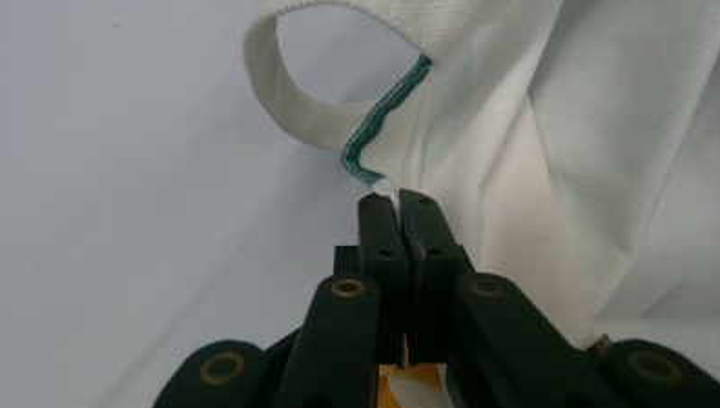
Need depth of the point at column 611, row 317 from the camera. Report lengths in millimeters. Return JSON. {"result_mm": 120}
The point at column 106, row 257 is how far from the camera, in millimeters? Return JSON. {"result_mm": 171}
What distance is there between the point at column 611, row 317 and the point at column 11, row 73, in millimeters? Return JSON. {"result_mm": 286}
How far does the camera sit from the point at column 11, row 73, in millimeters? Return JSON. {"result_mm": 199}
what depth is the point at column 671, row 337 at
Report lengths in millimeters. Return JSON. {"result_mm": 117}
